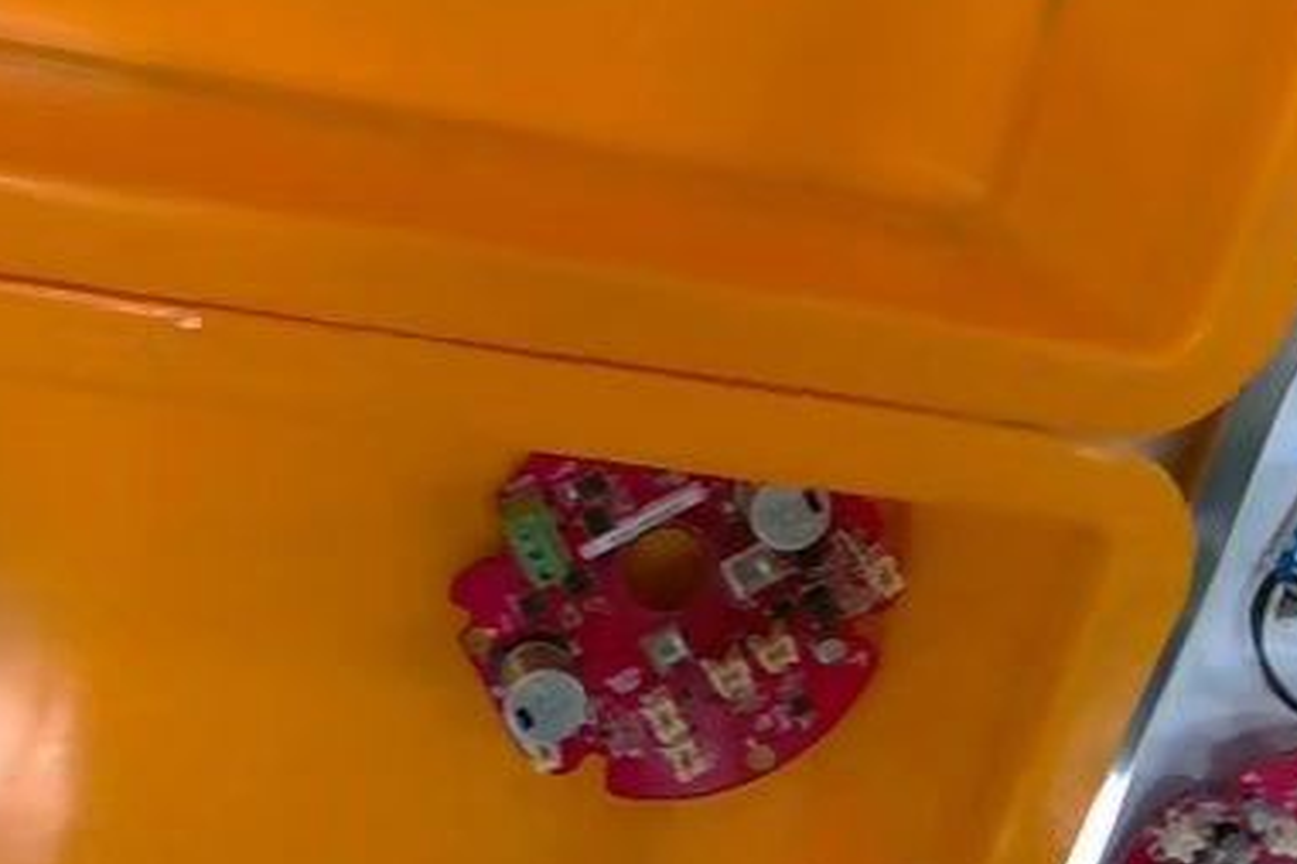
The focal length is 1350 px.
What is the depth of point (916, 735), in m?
0.28
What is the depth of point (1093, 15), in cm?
25.2
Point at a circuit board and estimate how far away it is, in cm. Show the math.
Position in the image: (677, 626)
Endpoints: (458, 609), (874, 665)
Span in pixels = √((874 - 458)² + (665 - 609)²) = 420 px
Physical span ≈ 9.2 cm
Distance = focal length × physical span / span in pixels = 1350 × 9.2 / 420 = 29.6 cm
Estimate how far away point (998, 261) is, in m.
0.25
